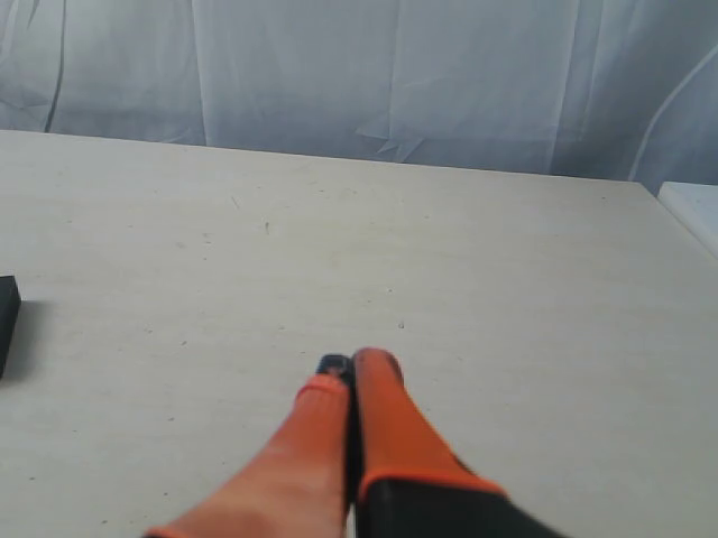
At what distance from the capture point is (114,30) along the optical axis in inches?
26.98

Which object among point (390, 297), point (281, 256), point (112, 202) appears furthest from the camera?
point (112, 202)

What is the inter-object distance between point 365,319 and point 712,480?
9.35 inches

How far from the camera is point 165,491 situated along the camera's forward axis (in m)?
0.29

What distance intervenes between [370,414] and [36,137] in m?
0.69

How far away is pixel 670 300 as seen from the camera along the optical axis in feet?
1.57

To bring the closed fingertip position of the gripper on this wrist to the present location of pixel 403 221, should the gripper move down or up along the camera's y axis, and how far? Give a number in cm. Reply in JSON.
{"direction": "up", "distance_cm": 5.7}

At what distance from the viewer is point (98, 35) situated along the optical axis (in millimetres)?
689

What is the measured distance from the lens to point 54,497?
0.927ft

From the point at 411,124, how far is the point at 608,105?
248 mm

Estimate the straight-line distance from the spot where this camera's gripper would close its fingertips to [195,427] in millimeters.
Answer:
238

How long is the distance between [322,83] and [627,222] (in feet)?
1.30

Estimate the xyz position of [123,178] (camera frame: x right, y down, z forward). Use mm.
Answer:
(-245, -71, 583)

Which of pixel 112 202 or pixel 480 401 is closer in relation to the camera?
pixel 480 401

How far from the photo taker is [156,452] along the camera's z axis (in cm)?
31.0

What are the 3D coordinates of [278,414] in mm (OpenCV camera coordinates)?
(-48, 103, 339)

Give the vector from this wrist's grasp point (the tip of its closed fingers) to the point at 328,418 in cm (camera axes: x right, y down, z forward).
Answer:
(-0.4, -0.5, -3.3)

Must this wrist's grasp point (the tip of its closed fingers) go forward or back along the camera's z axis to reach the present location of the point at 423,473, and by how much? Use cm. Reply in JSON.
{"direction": "back", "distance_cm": 4.7}

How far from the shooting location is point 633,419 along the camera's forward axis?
360 millimetres

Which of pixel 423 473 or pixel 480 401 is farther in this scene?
pixel 480 401

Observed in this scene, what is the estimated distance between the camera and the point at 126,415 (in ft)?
1.08

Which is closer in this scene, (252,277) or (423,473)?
(423,473)

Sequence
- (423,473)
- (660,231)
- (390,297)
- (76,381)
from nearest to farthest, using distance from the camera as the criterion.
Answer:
(423,473) < (76,381) < (390,297) < (660,231)

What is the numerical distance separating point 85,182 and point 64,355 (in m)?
0.26

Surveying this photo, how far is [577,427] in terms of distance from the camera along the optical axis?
1.150ft

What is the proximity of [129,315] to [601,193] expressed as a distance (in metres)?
0.53

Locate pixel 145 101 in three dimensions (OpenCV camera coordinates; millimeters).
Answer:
(-279, -190, 730)
